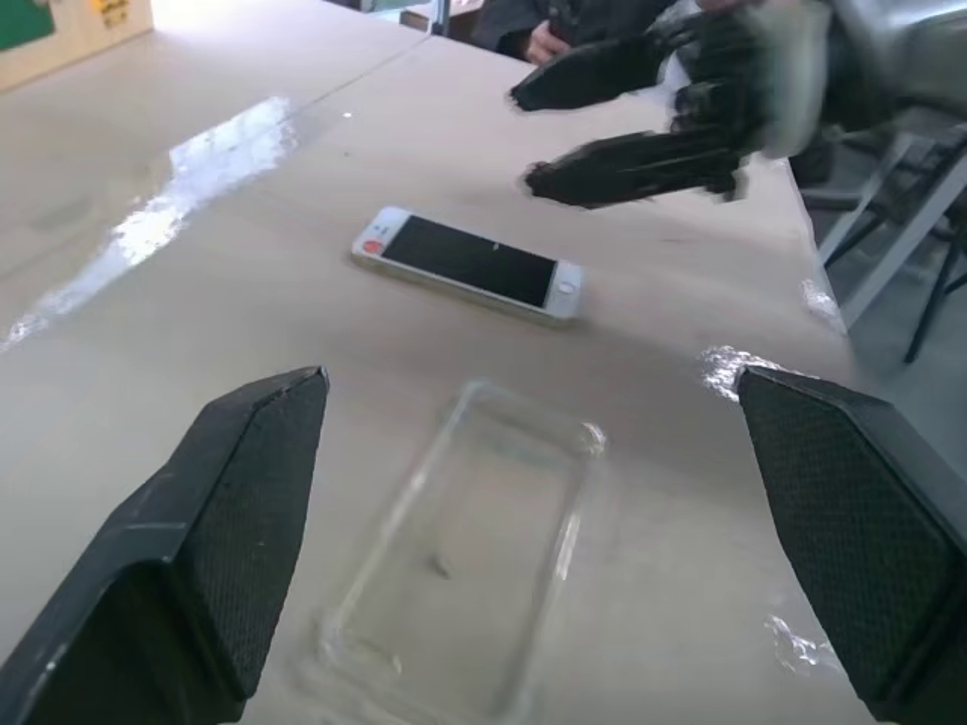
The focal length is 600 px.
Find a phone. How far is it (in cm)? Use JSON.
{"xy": [467, 263], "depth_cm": 32.0}
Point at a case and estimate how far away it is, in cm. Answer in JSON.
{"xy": [461, 559], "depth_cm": 19.7}
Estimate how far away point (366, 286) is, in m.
0.292
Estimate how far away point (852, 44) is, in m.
0.226
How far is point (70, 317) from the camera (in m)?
0.240
